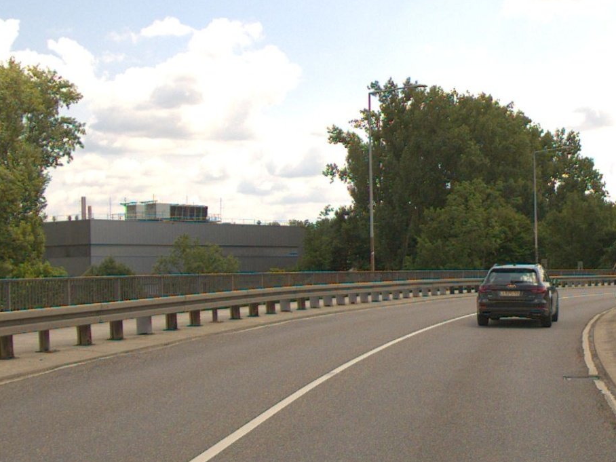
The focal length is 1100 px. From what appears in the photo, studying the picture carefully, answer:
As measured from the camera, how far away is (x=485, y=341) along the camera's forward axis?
68.2ft

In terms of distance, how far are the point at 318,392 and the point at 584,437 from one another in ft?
12.7

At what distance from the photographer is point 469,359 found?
55.7 ft

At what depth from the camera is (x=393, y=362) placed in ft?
54.5

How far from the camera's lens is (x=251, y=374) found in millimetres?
14950

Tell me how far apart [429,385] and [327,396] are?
1.82 meters

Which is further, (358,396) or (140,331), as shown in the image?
(140,331)

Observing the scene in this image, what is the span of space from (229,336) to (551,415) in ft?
37.7

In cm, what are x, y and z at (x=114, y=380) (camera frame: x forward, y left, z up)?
(1416, 242, -181)

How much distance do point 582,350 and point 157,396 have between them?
8.89 metres

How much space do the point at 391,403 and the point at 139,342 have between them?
8656 millimetres

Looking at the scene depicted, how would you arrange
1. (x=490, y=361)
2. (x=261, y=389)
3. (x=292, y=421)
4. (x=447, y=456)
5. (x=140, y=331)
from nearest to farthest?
(x=447, y=456) → (x=292, y=421) → (x=261, y=389) → (x=490, y=361) → (x=140, y=331)

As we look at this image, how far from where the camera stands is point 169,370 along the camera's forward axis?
15451mm

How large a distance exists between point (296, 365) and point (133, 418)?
5.64m

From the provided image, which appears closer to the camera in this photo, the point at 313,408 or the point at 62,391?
the point at 313,408

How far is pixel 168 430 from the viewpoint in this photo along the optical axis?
1008 cm

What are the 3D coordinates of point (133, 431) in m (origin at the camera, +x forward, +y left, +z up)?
(9.98, 1.54, -1.70)

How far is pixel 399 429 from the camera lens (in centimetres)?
997

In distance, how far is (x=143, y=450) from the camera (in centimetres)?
899

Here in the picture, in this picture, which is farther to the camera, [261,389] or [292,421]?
[261,389]

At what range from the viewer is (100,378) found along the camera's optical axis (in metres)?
14.7

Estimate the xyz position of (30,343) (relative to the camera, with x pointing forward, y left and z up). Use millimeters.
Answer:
(19332, 4690, -1832)

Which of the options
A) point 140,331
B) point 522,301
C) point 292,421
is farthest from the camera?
point 522,301
